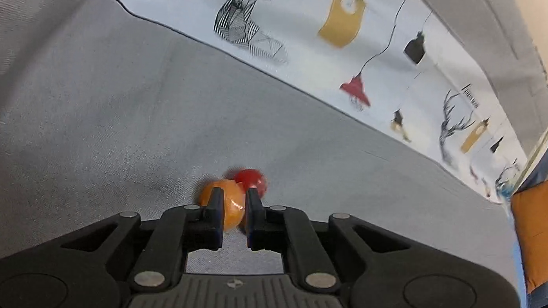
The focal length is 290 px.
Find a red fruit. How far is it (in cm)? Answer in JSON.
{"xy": [248, 179], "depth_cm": 25.3}
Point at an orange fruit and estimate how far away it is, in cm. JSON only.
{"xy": [233, 193], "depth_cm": 22.5}
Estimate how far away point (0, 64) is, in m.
0.129
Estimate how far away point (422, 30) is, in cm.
46.4
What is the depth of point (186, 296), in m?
0.055
